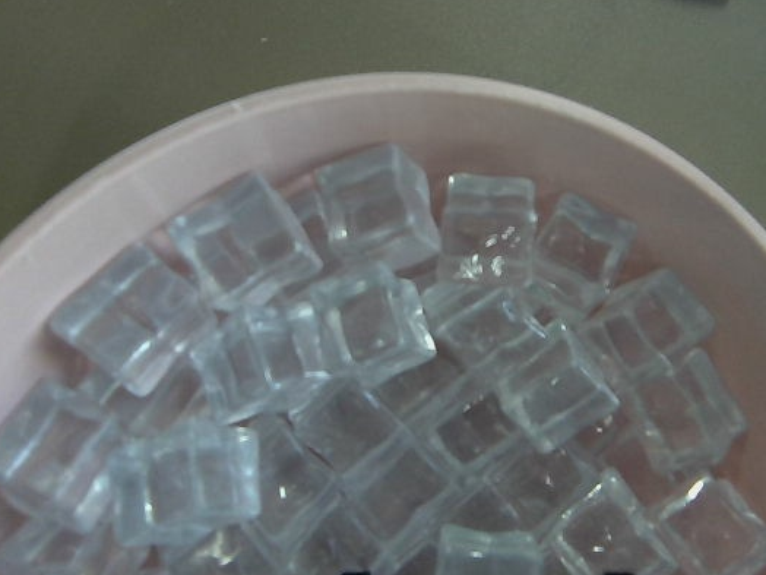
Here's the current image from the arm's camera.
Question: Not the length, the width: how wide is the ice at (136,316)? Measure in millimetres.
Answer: Approx. 24mm

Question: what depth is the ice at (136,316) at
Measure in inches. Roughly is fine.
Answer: Approx. 6in

